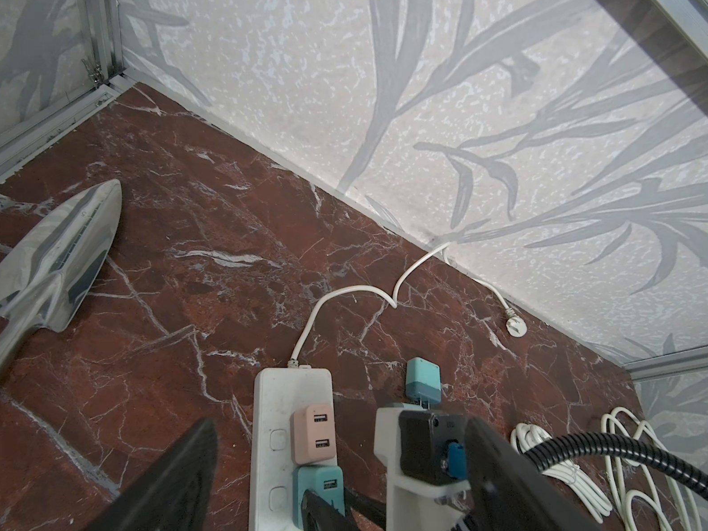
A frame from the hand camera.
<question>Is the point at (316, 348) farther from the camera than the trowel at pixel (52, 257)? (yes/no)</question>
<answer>yes</answer>
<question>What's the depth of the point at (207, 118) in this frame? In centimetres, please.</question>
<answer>approximately 44.9 cm</answer>
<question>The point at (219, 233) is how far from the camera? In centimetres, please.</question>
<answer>approximately 37.4 cm</answer>
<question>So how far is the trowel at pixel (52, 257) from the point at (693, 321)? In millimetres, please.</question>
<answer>approximately 1026 mm</answer>
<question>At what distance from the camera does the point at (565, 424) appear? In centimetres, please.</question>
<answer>approximately 54.0 cm</answer>
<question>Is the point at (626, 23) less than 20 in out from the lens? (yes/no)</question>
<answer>yes</answer>
